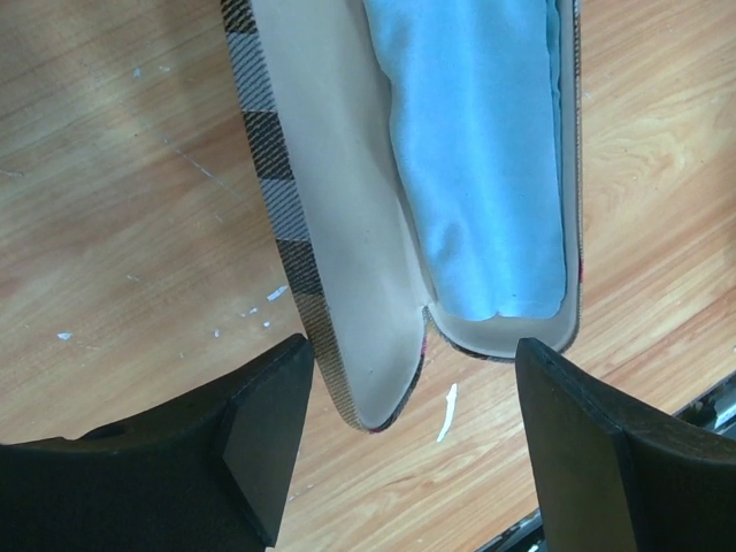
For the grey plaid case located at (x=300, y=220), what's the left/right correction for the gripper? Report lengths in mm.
Best guess: 29mm left.

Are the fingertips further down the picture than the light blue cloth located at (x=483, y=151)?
Yes.

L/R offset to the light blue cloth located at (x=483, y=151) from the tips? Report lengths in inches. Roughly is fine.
From here, 1in right.

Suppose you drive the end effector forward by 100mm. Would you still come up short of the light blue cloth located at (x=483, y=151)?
No

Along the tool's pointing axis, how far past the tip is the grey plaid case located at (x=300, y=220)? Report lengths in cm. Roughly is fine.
That'd be 1cm.

